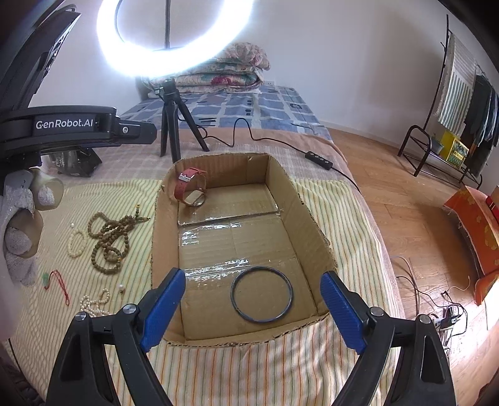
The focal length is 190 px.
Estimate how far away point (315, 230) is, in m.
0.211
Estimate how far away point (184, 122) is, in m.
0.607
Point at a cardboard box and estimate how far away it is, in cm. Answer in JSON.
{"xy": [253, 219], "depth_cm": 28.7}
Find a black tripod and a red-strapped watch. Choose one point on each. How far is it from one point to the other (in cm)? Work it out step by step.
Black tripod: at (170, 96), depth ≈ 28.0 cm
Red-strapped watch: at (191, 181), depth ≈ 26.6 cm
Gap in the image plane ≈ 18.0 cm
Depth gap = 28.0 − 26.6 = 1.4 cm
Straight-line distance = √(gap in the image plane² + depth gap²) = √(18.0² + 1.4²) = 18.1 cm
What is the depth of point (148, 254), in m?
0.240
